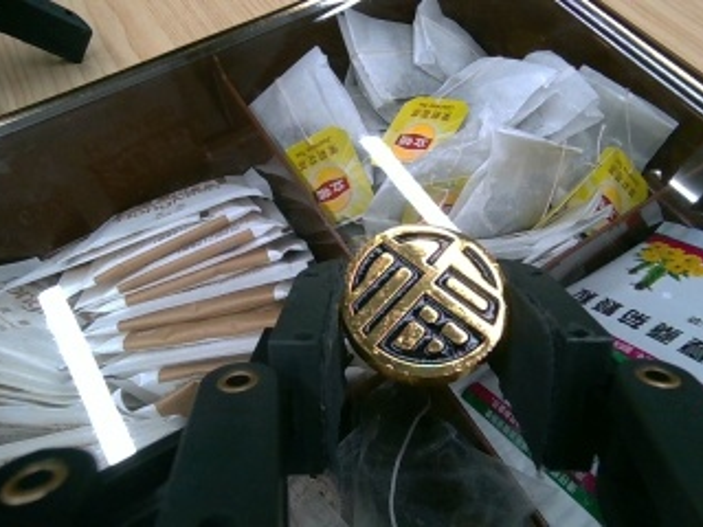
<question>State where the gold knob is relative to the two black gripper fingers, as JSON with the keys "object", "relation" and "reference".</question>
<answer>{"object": "gold knob", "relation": "between", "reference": "two black gripper fingers"}</answer>
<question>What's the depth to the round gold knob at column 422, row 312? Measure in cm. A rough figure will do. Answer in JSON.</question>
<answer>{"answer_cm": 9}</answer>
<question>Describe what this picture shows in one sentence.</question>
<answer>A black two-fingered gripper is around a round gold knob with a raised design, above a divided brown box holding tea bags with yellow tags, brown and white paper packets, and a white packet with yellow flowers on it.</answer>
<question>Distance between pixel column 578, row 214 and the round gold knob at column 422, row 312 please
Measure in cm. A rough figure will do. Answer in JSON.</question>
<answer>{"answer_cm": 8}</answer>
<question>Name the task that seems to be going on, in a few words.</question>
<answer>Gripping the knob on a tea box</answer>
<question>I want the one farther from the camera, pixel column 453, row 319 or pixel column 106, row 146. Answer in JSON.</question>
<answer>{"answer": "pixel column 106, row 146"}</answer>
